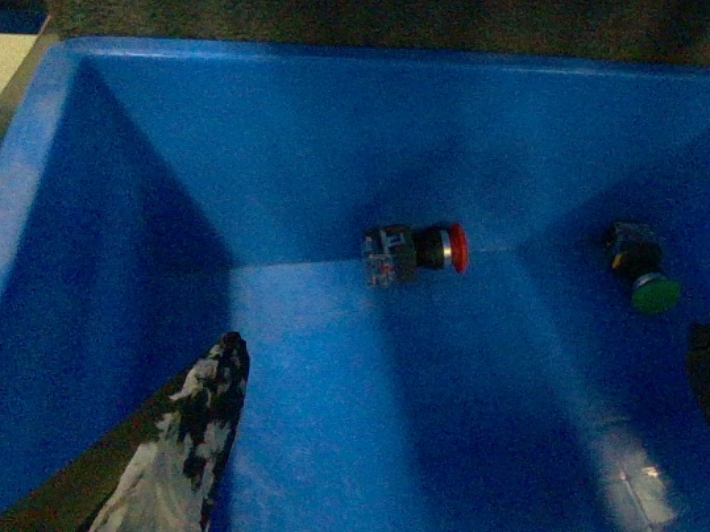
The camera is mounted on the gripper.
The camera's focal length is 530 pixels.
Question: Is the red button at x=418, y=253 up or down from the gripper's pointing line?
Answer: down

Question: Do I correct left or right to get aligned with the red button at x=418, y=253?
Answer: left

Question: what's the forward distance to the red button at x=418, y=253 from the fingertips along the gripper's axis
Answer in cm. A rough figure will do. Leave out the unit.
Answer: 25

